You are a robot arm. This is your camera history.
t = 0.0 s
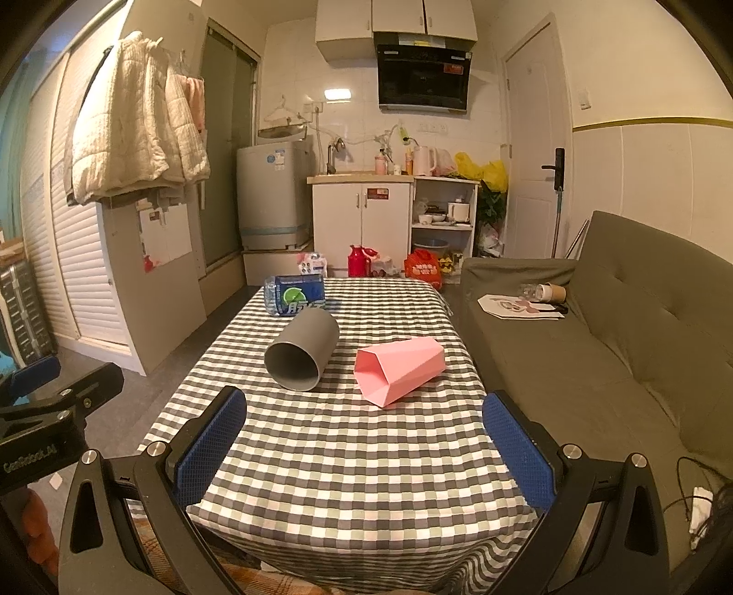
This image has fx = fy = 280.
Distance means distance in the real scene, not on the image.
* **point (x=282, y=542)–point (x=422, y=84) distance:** 2553 millimeters
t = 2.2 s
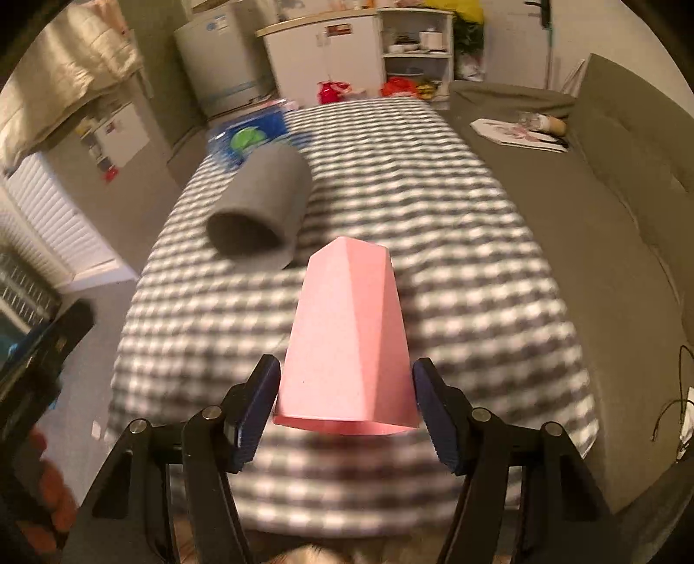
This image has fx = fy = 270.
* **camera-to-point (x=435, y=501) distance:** 106 millimeters
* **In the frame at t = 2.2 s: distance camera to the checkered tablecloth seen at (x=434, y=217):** 215 millimeters
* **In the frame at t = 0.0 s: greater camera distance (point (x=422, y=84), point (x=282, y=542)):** Point (x=422, y=84)
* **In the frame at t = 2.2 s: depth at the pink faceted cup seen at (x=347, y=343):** 103 millimeters
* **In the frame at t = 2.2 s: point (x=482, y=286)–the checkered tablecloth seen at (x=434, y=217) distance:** 76 millimeters
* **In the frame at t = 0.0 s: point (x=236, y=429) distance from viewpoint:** 92 millimeters
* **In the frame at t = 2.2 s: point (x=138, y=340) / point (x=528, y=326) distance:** 324 millimeters
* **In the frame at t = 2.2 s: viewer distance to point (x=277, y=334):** 179 millimeters
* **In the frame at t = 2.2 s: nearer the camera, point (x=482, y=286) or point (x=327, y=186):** Point (x=482, y=286)
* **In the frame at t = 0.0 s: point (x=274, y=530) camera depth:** 165 millimeters
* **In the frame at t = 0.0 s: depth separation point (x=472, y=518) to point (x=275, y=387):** 160 millimeters
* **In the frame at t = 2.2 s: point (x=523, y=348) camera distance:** 144 millimeters
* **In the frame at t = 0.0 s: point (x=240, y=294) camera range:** 1947 millimeters
